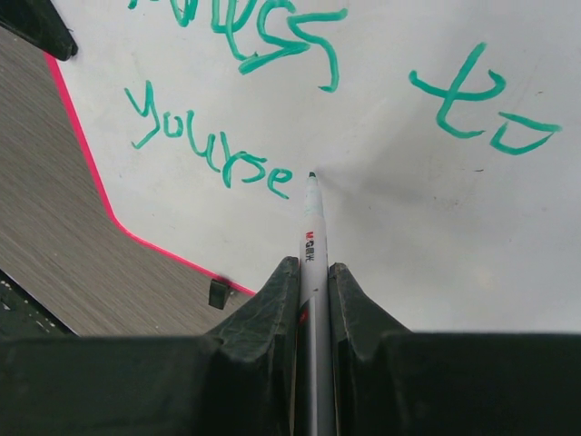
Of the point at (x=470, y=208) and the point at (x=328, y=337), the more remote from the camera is the point at (x=470, y=208).
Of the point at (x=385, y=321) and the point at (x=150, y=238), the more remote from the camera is the point at (x=150, y=238).
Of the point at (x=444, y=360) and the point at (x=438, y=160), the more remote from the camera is the point at (x=438, y=160).
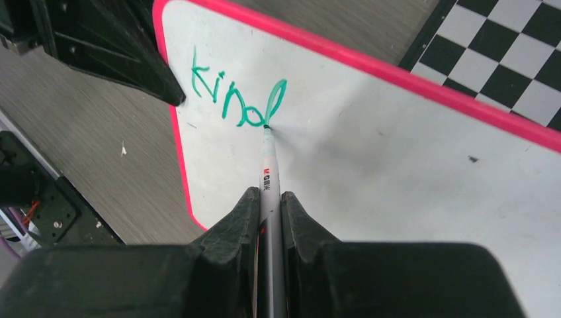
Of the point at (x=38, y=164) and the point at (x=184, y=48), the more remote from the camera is the point at (x=38, y=164).
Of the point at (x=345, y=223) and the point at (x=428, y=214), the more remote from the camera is the point at (x=345, y=223).
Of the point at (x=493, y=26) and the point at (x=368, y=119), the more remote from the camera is the point at (x=493, y=26).
